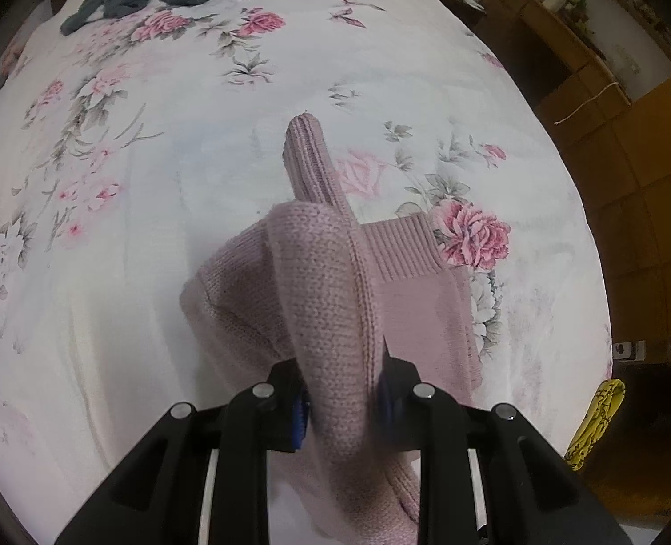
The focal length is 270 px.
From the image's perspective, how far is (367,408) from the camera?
83mm

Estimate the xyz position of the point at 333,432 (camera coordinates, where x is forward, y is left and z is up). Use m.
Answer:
(0.079, 0.001, -0.053)

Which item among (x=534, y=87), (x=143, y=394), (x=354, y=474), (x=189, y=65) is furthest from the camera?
(x=534, y=87)

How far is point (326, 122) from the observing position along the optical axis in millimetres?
338

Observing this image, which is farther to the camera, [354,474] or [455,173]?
[455,173]

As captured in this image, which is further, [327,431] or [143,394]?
[143,394]

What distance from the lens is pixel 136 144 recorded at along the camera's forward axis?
0.285m

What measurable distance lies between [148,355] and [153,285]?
0.264 ft

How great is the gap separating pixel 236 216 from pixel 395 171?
0.698 feet

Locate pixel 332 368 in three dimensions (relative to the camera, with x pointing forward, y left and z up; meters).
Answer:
(0.084, 0.001, -0.031)

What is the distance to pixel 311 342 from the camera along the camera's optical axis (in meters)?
0.087

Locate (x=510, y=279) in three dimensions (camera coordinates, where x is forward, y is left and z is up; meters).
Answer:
(0.337, -0.253, -0.009)

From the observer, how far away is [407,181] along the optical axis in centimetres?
34.2

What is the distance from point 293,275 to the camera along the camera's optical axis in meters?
0.091

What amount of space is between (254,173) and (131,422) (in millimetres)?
344

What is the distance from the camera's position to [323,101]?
1.133 feet

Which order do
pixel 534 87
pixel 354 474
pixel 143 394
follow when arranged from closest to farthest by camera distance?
pixel 354 474
pixel 143 394
pixel 534 87

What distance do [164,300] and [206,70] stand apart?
1.239 ft

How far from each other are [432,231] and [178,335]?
0.329m

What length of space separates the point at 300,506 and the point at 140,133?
0.549 m

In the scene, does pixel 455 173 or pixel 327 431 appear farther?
pixel 455 173

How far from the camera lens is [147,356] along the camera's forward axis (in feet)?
0.799

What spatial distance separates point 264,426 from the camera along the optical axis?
7.2 centimetres
